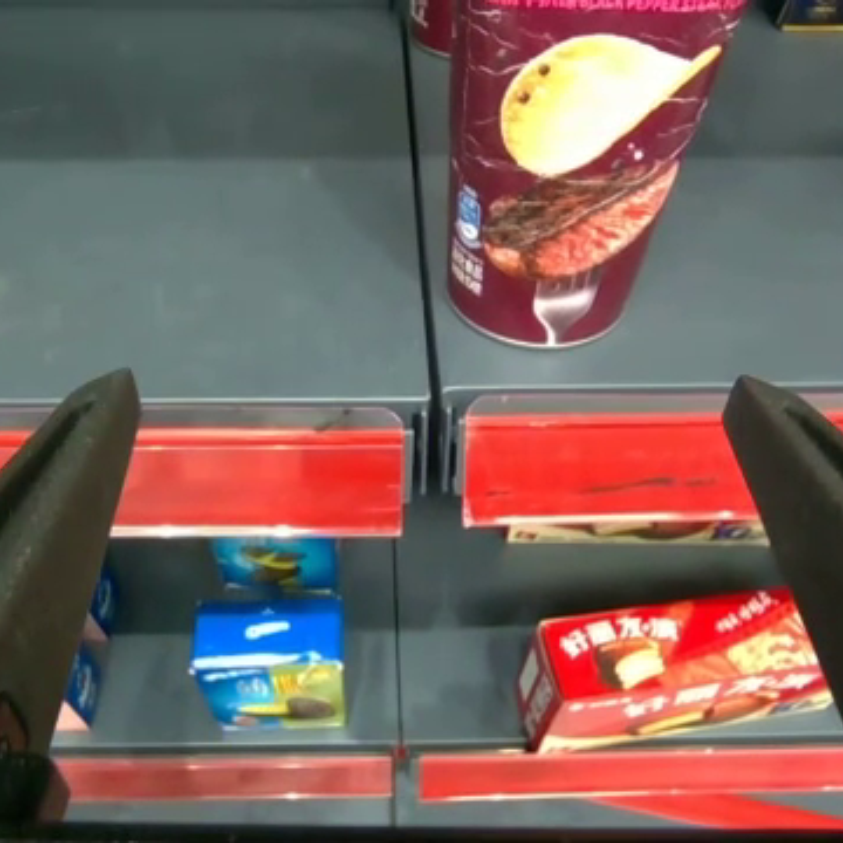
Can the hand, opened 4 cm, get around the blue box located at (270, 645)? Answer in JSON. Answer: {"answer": false}
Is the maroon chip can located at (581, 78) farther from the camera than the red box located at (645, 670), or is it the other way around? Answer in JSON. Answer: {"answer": "red box"}
